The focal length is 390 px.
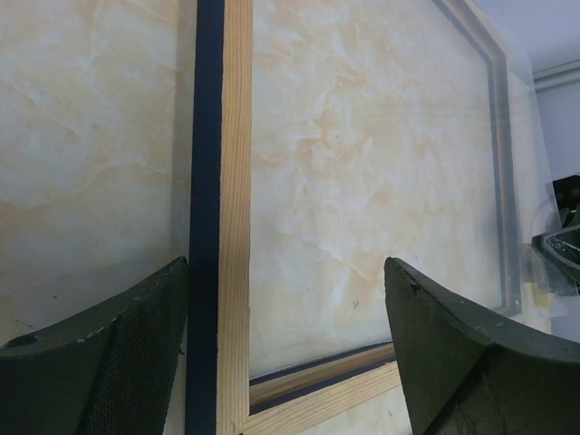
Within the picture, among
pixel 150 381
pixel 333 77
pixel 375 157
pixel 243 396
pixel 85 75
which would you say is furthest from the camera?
pixel 375 157

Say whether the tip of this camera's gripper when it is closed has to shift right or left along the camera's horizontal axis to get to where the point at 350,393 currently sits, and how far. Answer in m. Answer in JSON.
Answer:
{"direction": "right", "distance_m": 0.032}

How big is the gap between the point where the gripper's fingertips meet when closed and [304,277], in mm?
58

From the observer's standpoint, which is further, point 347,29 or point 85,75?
point 347,29

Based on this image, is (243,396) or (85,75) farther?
(243,396)

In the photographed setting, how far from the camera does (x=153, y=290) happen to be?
109mm

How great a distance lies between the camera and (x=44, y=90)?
12.3cm

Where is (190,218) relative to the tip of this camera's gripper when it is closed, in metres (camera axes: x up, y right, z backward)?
(0.019, -0.039, -0.009)

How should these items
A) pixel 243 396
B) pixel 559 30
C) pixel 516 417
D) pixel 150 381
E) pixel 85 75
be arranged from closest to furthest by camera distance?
1. pixel 516 417
2. pixel 150 381
3. pixel 85 75
4. pixel 243 396
5. pixel 559 30

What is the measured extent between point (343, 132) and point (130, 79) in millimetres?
133

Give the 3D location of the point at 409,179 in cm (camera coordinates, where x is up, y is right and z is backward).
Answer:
(2.9, 9.1, -30.1)

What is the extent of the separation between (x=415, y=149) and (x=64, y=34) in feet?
0.840

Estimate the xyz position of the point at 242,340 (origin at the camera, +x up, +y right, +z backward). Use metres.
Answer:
(-0.049, -0.019, -0.157)

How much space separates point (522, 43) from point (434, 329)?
0.620 metres

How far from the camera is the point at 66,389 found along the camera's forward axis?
65 mm

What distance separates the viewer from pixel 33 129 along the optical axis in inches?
4.70

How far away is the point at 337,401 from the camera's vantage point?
19.8 centimetres

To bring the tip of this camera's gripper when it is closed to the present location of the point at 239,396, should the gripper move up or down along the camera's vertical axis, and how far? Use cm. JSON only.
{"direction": "down", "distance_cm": 5.1}

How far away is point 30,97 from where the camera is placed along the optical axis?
0.391 ft

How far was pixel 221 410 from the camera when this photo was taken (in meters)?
0.147

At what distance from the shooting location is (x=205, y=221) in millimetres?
156

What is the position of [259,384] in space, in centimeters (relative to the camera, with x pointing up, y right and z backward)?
(-7.5, -1.4, -17.5)

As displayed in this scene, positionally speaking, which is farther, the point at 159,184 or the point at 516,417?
the point at 159,184

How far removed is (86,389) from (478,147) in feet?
1.475

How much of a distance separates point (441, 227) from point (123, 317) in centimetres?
30.5

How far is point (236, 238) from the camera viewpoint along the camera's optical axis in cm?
16.1

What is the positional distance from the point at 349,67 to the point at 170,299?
0.636 ft
